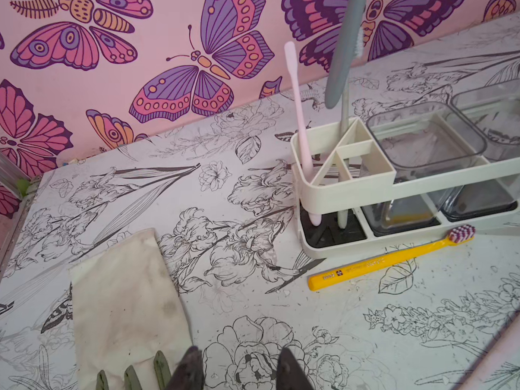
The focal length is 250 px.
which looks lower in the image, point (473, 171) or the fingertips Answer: the fingertips
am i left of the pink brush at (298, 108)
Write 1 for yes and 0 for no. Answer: 1
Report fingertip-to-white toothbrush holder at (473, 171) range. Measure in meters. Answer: 0.240 m
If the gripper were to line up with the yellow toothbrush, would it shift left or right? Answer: right
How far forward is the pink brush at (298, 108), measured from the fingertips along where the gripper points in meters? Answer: 0.196 m
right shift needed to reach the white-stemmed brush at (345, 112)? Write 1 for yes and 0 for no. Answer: 1
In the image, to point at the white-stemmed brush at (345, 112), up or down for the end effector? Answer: up
